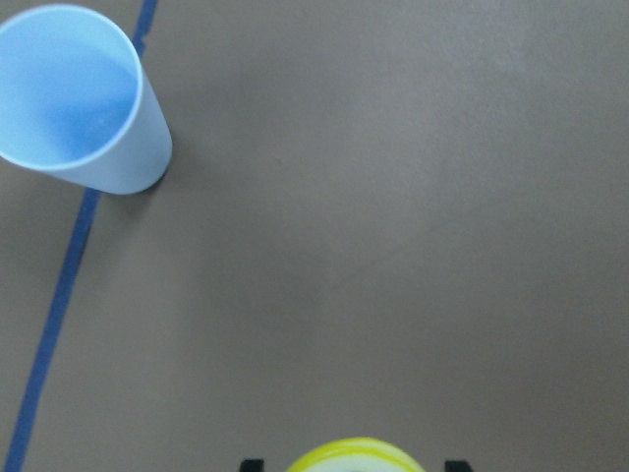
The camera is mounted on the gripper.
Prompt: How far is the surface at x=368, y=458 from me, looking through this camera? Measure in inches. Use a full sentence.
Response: From the lens, the surface at x=368, y=458 is about 5.6 in away.

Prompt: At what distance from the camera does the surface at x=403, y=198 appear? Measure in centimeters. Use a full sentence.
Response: The distance from the camera to the surface at x=403, y=198 is 28.0 cm.

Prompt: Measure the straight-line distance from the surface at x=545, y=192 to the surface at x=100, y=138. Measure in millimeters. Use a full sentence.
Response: The Euclidean distance from the surface at x=545, y=192 to the surface at x=100, y=138 measures 278 mm.

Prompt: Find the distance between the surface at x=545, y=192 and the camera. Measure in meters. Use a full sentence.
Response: The range from the camera to the surface at x=545, y=192 is 0.282 m.

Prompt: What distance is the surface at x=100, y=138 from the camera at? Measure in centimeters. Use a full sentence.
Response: Relative to the camera, the surface at x=100, y=138 sits at a depth of 28.1 cm.

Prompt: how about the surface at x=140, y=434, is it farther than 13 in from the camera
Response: No.

